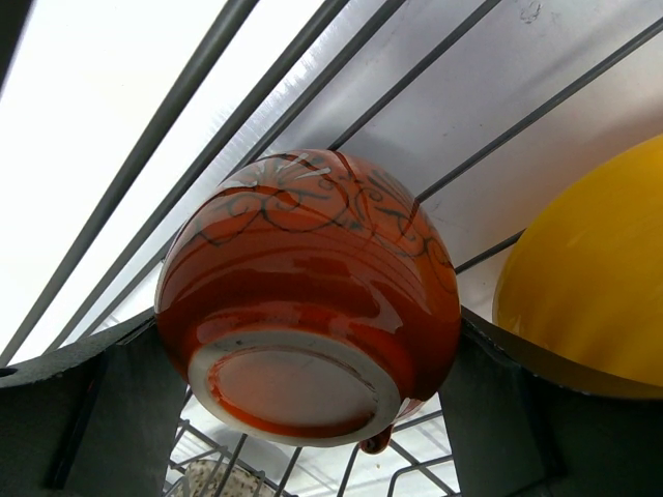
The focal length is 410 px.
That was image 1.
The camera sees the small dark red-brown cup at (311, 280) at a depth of 3.5 inches.
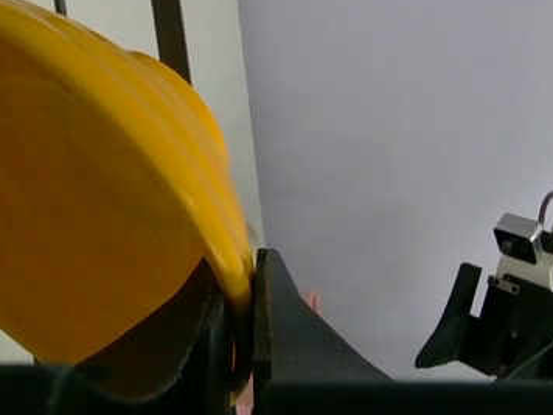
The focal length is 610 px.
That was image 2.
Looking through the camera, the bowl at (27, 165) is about 6.0 inches away.
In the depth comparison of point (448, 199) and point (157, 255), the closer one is point (157, 255).
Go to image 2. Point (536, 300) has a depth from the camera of 22.9 inches.
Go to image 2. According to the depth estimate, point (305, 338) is 3.5 inches from the camera.
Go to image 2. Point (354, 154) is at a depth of 39.4 inches.
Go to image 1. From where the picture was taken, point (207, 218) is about 4.0 inches away.
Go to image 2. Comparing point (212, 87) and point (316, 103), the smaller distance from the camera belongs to point (212, 87).
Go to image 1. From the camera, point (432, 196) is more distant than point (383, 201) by 1.8 inches.
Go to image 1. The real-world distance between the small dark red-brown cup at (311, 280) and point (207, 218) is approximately 1.3 inches.
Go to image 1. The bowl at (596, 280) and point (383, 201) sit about 2.4 inches from each other.
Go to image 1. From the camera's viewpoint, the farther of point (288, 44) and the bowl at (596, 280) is point (288, 44).
